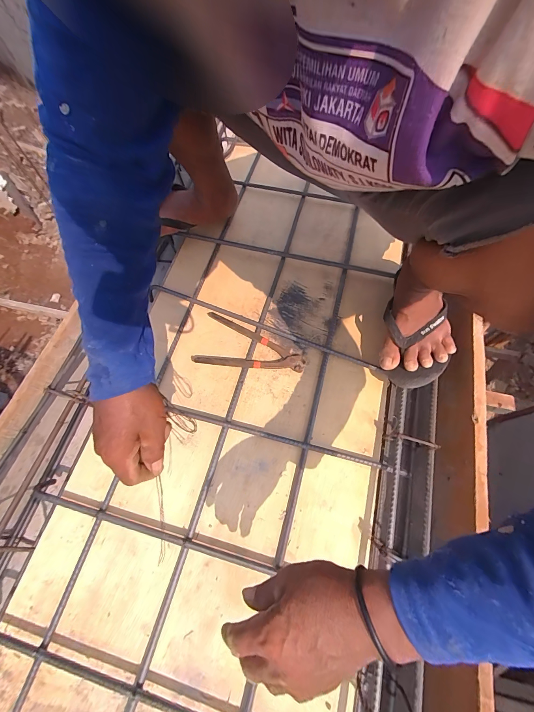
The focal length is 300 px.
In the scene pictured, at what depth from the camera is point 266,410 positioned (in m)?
0.558

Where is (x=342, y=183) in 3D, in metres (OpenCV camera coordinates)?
(0.063, -0.145, 0.247)

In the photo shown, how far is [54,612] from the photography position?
0.432 meters

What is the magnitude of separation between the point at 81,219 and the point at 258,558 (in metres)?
0.506

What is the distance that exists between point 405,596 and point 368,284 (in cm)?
55.7

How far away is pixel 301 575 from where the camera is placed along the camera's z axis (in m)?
0.265

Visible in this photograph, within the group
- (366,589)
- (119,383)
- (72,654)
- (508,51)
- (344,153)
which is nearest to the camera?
(508,51)

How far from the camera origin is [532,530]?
0.625ft

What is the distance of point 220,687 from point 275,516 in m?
0.218

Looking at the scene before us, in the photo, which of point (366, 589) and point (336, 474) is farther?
point (336, 474)

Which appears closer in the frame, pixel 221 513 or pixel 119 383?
pixel 119 383

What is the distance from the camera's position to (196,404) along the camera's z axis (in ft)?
1.844

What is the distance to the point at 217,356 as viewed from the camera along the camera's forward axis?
0.602 metres

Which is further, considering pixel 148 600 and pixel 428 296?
pixel 428 296

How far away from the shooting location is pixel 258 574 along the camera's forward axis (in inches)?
17.72

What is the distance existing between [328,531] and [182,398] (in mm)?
343

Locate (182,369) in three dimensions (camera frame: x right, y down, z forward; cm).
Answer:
(-16.9, 2.8, 58.6)

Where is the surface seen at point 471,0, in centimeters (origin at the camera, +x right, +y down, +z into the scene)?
(8.2, -14.3, 11.9)

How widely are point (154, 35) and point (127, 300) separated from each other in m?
0.263

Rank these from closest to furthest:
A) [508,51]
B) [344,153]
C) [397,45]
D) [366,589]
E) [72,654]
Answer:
1. [508,51]
2. [397,45]
3. [344,153]
4. [366,589]
5. [72,654]

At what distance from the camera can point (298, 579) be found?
0.262 m

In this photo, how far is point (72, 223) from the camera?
0.933ft

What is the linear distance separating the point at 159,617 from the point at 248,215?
81.2cm
